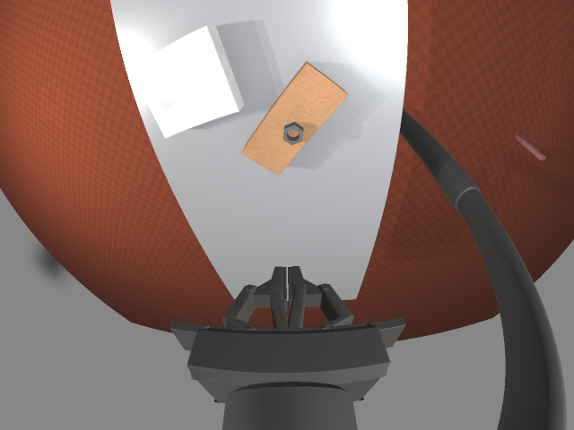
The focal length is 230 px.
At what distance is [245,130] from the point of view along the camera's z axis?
1.340ft

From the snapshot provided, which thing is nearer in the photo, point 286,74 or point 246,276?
point 286,74

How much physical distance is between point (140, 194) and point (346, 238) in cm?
146.6

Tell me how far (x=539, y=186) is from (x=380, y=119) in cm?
209.5

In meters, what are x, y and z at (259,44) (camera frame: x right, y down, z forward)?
(-0.044, -0.277, 0.295)

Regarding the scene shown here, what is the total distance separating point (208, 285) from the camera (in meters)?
2.24

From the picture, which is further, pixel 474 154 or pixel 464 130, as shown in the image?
pixel 474 154

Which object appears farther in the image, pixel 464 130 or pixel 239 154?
pixel 464 130

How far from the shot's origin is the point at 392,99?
34.3cm

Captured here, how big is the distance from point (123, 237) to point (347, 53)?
229.4 cm

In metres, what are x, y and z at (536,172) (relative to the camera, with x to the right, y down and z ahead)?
(1.967, -0.335, 0.981)

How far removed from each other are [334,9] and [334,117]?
197 millimetres

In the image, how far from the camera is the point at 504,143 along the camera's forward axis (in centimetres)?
91.6

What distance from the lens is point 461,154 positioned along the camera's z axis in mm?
1033

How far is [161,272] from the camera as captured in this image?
7.116ft

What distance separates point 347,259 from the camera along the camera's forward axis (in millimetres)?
676

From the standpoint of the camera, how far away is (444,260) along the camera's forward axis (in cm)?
175.1

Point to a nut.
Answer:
(291, 138)

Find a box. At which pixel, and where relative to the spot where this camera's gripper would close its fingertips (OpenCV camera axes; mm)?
(299,108), offset (19, -211, 183)
